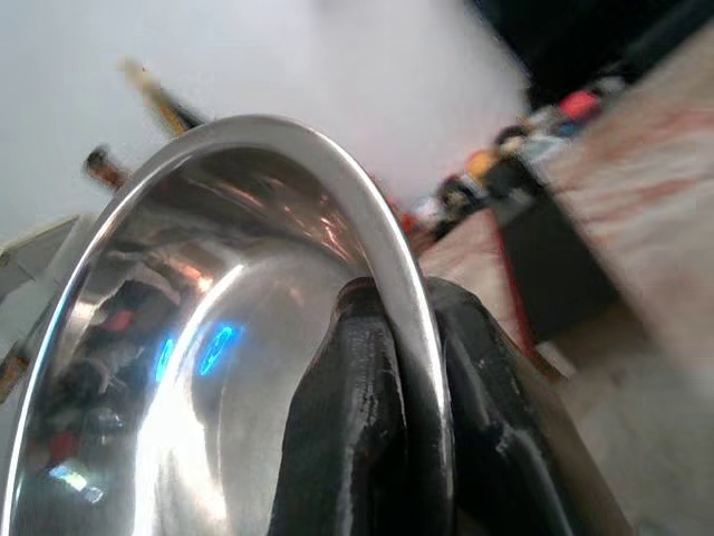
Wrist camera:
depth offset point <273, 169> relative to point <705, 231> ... -0.23 metres
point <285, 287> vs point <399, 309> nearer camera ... Point <399, 309>
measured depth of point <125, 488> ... 0.16 metres
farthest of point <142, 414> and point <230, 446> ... Point <142, 414>
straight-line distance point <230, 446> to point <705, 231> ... 0.38 metres
